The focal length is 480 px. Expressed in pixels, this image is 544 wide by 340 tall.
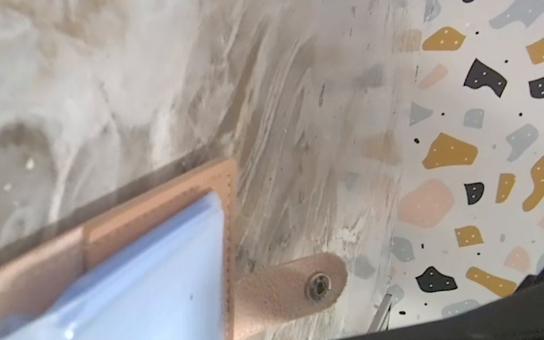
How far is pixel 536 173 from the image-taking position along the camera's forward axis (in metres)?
0.642

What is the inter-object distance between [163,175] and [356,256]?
0.294 metres

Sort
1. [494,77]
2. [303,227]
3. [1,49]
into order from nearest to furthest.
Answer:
[1,49]
[303,227]
[494,77]

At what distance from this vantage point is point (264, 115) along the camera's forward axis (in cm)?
16.4

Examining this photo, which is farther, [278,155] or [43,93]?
[278,155]

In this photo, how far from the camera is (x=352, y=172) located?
322 mm

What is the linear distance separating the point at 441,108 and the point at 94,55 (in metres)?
0.618

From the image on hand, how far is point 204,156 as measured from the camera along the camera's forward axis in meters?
0.125

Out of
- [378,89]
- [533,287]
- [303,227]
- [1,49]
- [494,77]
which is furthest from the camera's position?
[494,77]

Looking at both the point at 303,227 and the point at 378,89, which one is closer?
the point at 303,227

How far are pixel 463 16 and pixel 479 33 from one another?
25 mm

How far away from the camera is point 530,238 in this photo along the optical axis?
0.649m

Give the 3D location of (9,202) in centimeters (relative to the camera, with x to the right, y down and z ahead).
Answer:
(-3.9, 0.4, 6.4)

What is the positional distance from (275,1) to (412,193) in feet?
1.776

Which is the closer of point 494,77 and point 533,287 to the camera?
point 533,287

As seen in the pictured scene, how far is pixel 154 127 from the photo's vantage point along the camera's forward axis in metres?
0.101

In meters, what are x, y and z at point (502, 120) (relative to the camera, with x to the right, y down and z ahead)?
(0.245, -0.048, 0.644)

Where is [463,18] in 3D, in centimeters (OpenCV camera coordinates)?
(20.2, -15.7, 64.5)

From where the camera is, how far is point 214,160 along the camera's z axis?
12.9cm

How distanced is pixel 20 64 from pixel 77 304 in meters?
0.037

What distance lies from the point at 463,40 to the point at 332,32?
1.498ft

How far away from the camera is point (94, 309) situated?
76mm

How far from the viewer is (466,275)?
669 millimetres
